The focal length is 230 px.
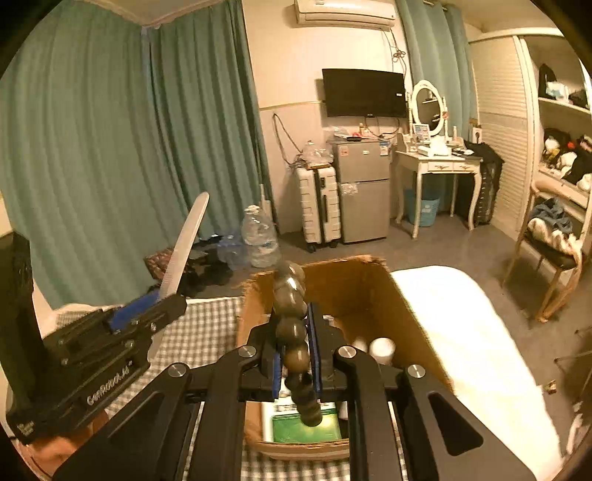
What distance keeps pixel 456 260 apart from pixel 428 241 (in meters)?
0.32

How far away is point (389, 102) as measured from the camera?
1509 mm

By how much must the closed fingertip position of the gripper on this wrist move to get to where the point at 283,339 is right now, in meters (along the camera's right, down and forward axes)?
(-0.006, 0.002, -0.039)

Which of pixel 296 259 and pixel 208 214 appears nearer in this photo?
pixel 296 259

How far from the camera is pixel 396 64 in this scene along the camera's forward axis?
4.517 ft

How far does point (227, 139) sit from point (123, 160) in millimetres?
888

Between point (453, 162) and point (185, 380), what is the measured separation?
1979 mm

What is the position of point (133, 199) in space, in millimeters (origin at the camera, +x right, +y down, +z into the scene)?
(-1150, -345, 1296)

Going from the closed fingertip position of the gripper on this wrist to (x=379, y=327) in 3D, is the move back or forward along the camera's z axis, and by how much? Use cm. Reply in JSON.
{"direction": "forward", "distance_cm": 24.9}

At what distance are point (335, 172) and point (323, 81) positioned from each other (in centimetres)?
83.0

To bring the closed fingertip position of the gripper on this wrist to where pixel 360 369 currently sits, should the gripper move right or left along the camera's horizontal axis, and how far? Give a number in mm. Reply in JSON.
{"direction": "right", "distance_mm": 20}

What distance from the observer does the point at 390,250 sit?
1.65 metres

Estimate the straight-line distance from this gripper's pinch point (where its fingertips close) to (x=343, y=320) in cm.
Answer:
32.0

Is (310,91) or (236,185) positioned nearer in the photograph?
(310,91)

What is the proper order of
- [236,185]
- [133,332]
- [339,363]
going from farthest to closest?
[236,185] > [133,332] > [339,363]

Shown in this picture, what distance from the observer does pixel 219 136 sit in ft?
5.64

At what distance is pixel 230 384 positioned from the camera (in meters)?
0.06

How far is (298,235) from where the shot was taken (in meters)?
2.01

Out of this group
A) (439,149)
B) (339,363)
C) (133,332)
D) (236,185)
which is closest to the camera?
(339,363)

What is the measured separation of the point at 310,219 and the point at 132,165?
1400 mm

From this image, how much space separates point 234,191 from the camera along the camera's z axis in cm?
196.1

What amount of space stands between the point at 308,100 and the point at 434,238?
5.113ft

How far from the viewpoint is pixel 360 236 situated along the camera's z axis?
68.98 inches

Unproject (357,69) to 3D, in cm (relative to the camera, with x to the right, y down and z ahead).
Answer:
(48.9, -142.8, 136.3)

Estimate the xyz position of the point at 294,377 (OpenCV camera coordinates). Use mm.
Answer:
(-1, 56, 87)

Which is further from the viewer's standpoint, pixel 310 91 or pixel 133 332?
pixel 310 91

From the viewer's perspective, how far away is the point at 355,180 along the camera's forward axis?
1.52 metres
